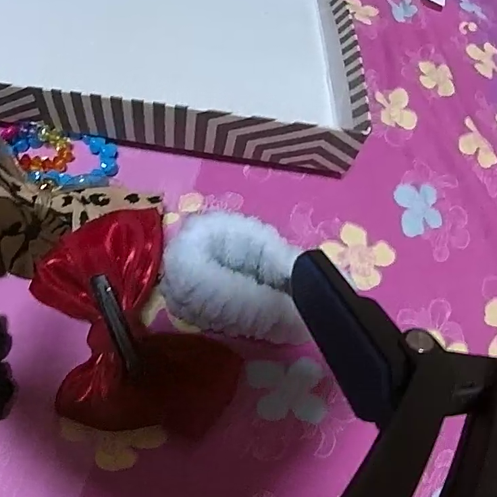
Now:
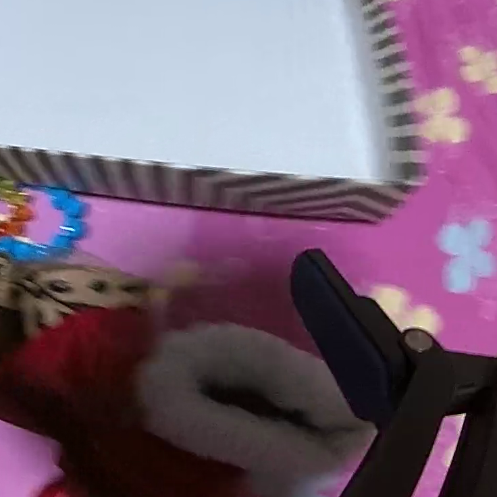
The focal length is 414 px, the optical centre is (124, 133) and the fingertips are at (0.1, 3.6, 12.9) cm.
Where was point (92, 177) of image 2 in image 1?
[128, 121]
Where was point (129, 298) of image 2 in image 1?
[156, 206]
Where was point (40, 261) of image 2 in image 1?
[81, 184]
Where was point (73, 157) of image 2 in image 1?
[115, 99]
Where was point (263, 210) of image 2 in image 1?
[254, 156]
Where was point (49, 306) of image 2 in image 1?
[93, 210]
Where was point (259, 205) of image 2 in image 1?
[251, 150]
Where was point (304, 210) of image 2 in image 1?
[285, 156]
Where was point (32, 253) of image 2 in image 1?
[73, 180]
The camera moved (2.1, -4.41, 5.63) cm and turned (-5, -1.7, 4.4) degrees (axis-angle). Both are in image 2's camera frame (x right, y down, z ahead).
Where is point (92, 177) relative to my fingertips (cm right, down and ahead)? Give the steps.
Same point in image 1: (128, 121)
Lens distortion: small
Corrected for the turn = (128, 121) rotated by (5, 1.7, -4.4) degrees = (138, 84)
Shift in y = 84 - 177 = -93 px
Pixels from centre = 84 - 133 = -49 px
Depth = (focal length × move down - pixels from centre × move ahead) / shift = (414 × (-4.41) - (-49) × 5.63) / (-93) = (-1825.74 - (-275.87)) / (-93) = -1549.87 / (-93) = 16.7 cm
Right of the camera = (x - centre x) × depth / focal length = (92 - 124) × 16.7 / 414 = -1.3 cm
Down from the camera = (y - centre y) × depth / focal length = (177 - 133) × 16.7 / 414 = 1.8 cm
From the fingertips = (right, down, depth) - fingertips = (-1.3, 1.8, 16.7) - (0.1, 3.6, 12.9) = (-1.4, -1.8, 3.8) cm
Between the fingers? no
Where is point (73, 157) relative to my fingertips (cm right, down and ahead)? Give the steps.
Same point in image 1: (115, 99)
Lens distortion: small
Corrected for the turn = (115, 99) rotated by (5, 1.7, -4.4) degrees = (123, 63)
Shift in y = 63 - 157 = -94 px
Pixels from centre = 63 - 133 = -70 px
Depth = (focal length × move down - pixels from centre × move ahead) / shift = (414 × (-4.41) - (-70) × 5.63) / (-94) = (-1825.74 - (-394.1)) / (-94) = -1431.64 / (-94) = 15.2 cm
Right of the camera = (x - centre x) × depth / focal length = (73 - 124) × 15.2 / 414 = -1.9 cm
Down from the camera = (y - centre y) × depth / focal length = (157 - 133) × 15.2 / 414 = 0.9 cm
From the fingertips = (right, down, depth) - fingertips = (-1.9, 0.9, 15.2) - (0.1, 3.6, 12.9) = (-2.0, -2.7, 2.3) cm
Between the fingers? no
